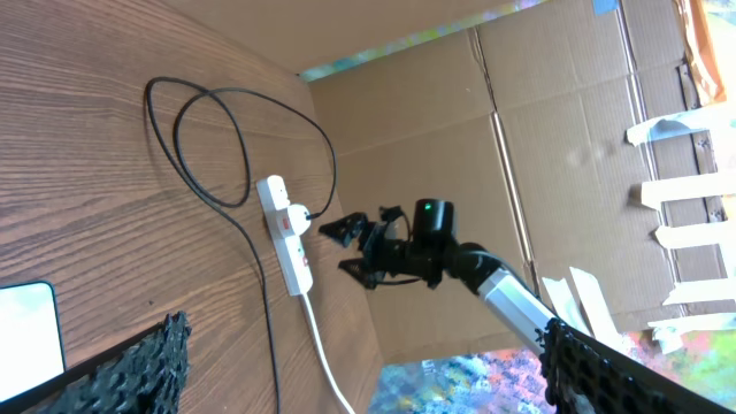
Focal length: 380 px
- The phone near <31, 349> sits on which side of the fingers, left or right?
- left
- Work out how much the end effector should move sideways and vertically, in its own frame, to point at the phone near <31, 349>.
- Left by 0.236 m and down by 0.131 m.
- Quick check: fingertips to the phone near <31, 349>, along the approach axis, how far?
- Approx. 0.118 m.
